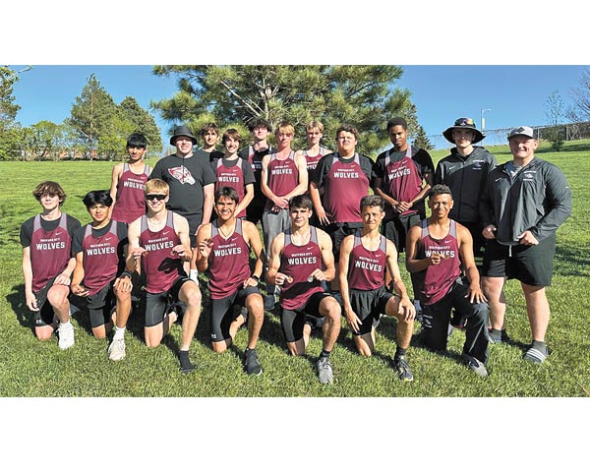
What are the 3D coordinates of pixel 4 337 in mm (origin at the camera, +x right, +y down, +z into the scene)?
(-3451, 1209, 5078)

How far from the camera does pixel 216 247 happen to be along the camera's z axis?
469cm

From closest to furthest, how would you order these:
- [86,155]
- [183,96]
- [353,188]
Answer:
[353,188]
[183,96]
[86,155]

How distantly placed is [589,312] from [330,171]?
3.97 meters

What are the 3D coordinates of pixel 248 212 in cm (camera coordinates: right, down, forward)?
(-71, -35, 646)

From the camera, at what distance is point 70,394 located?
13.0 feet

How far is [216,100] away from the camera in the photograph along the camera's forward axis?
11.4m

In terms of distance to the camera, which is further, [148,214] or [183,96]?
[183,96]

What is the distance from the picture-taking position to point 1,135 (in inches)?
332

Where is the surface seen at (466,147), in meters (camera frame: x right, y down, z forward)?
(2.06, -1.06, 5.14)

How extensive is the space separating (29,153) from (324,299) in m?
31.0

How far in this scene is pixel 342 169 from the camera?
5473 mm

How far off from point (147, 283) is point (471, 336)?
357cm

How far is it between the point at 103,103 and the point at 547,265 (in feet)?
167

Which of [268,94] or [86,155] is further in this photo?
[86,155]

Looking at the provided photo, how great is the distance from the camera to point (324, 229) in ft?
18.4

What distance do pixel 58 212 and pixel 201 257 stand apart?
208 centimetres

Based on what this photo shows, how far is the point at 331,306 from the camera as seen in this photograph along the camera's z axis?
431 cm

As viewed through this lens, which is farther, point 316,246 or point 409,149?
point 409,149

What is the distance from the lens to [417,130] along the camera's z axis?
1566 inches

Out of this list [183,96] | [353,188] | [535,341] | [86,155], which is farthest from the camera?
[86,155]

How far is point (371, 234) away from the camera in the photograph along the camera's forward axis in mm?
4582

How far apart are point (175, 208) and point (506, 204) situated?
396 centimetres
